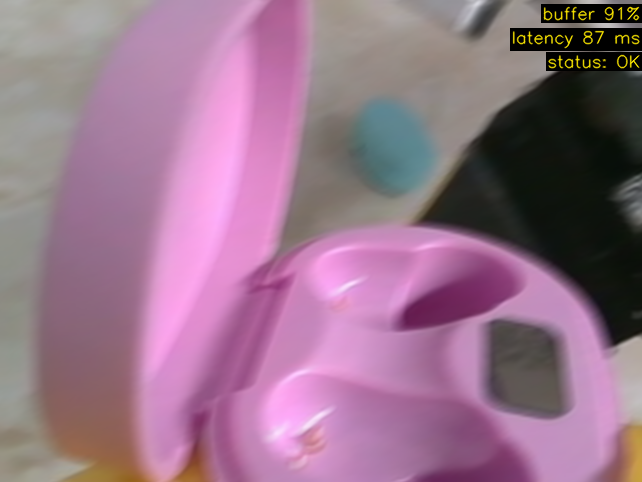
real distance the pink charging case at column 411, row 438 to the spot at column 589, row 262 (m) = 0.13
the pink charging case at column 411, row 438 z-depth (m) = 0.08
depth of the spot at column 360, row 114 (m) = 0.50
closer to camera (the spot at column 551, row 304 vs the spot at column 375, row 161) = spot at column 551, row 304
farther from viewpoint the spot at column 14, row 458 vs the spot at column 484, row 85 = spot at column 484, row 85
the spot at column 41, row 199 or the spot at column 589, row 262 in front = spot at column 589, row 262
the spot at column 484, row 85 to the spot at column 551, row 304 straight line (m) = 0.55
